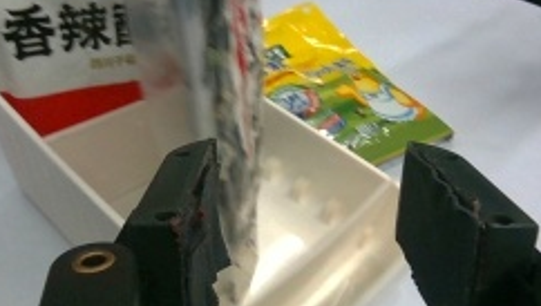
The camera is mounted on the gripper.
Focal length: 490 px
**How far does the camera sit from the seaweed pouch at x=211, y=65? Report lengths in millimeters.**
Approximately 156 millimeters

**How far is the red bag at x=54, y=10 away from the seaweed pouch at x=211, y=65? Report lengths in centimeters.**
Approximately 13.0 centimeters

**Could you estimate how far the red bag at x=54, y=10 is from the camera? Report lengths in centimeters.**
Approximately 24.2 centimeters

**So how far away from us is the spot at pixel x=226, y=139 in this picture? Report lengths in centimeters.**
Approximately 16.7 centimeters

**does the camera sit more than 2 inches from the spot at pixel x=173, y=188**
Yep

